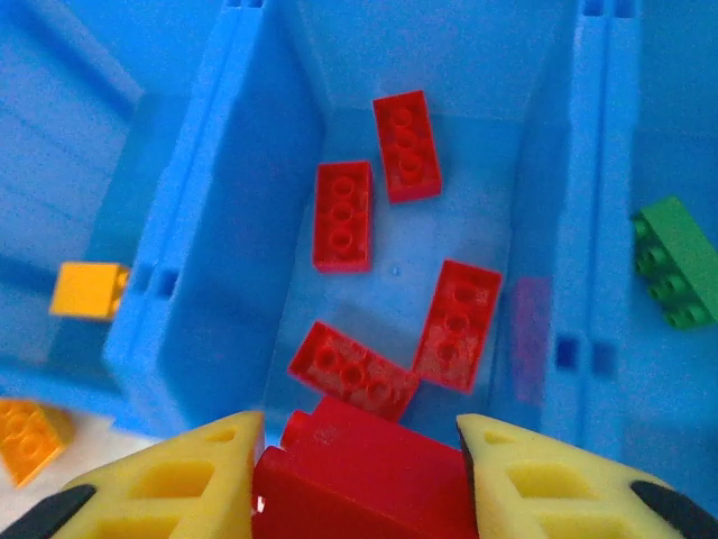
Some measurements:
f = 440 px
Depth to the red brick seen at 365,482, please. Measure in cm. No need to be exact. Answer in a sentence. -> The distance from the camera to the red brick seen at 365,482 is 8 cm.
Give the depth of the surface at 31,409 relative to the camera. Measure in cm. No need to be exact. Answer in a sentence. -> The z-distance from the camera to the surface at 31,409 is 26 cm.
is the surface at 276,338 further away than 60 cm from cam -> No.
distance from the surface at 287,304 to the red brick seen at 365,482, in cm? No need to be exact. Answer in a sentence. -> A straight line from the surface at 287,304 to the red brick seen at 365,482 would be 20 cm long.
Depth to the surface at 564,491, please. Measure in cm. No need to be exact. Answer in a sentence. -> The camera sees the surface at 564,491 at a depth of 7 cm.
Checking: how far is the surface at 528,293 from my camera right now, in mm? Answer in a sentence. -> From where the picture was taken, the surface at 528,293 is about 184 mm away.
